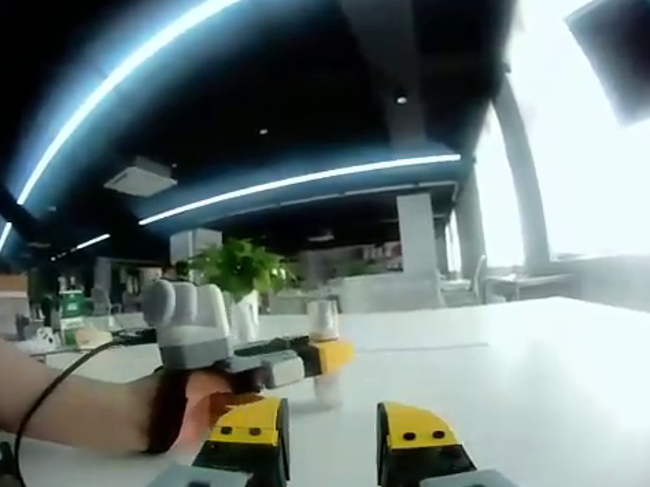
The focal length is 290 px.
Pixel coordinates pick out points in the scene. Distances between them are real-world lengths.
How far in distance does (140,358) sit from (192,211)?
4.605 m

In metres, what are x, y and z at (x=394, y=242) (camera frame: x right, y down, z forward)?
(1.238, -0.031, 5.114)

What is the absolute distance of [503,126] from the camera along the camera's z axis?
2.291 meters

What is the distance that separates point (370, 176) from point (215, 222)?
2.944 metres

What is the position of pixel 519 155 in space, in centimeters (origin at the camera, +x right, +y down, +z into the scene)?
(169.6, -81.9, 208.2)

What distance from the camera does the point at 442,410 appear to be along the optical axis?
9.68 inches

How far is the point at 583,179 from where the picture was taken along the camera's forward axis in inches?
45.03

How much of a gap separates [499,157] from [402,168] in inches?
64.21

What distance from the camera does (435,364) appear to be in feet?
1.355

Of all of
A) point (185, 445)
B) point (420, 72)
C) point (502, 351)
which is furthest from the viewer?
point (420, 72)

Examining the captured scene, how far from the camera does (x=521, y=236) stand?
222.0cm

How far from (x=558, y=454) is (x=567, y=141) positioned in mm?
1911

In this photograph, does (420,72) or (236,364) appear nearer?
(236,364)

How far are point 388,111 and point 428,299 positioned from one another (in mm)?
2327

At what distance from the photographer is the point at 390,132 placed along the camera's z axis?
3193mm

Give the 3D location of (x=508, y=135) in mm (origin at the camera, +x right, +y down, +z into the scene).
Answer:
(1716, -1077, 2243)

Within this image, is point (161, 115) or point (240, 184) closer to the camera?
point (161, 115)

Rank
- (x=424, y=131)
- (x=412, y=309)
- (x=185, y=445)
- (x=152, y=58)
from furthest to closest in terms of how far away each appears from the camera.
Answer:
1. (x=424, y=131)
2. (x=152, y=58)
3. (x=412, y=309)
4. (x=185, y=445)

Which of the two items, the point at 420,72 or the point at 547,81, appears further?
the point at 420,72

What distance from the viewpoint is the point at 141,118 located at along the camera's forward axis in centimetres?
243.5

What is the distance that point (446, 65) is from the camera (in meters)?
2.128

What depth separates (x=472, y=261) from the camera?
4.083 metres

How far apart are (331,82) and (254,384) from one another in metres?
2.707
